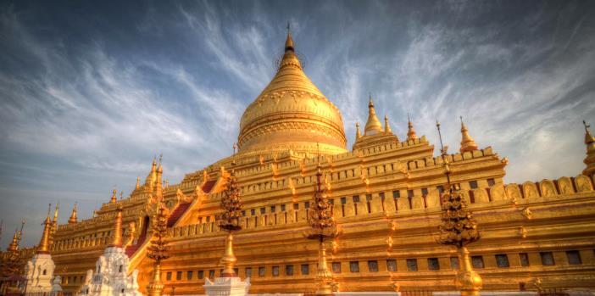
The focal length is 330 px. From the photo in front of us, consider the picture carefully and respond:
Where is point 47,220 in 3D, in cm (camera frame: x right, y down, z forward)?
(-1546, 450, 2061)

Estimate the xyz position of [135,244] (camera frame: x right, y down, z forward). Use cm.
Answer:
(-913, 543, 1878)

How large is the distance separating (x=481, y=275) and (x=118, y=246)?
530 inches

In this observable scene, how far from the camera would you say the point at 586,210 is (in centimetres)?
1029

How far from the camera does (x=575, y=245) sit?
33.4 ft

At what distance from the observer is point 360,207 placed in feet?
44.8

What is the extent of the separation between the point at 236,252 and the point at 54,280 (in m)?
12.4

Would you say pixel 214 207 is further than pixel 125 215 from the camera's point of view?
No

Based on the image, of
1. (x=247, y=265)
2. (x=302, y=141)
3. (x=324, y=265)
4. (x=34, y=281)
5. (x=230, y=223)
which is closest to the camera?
(x=324, y=265)

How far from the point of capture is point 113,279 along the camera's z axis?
1245 centimetres

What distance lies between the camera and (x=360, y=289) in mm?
12398

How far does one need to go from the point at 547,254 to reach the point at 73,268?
2486cm

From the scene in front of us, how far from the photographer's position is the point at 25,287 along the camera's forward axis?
16.6 metres

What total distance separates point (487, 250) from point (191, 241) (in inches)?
513

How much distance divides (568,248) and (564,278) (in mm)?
952

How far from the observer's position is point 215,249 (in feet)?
52.5

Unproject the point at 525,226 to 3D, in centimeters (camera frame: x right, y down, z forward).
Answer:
(753, 260, 1101)

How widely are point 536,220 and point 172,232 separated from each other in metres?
16.3

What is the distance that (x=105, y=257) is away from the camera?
12.9 m

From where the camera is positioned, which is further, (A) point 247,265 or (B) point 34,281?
(B) point 34,281

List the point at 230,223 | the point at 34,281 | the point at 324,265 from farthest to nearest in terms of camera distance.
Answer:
the point at 34,281, the point at 230,223, the point at 324,265

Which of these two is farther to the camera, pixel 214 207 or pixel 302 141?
pixel 302 141

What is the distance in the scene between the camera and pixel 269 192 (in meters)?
20.3
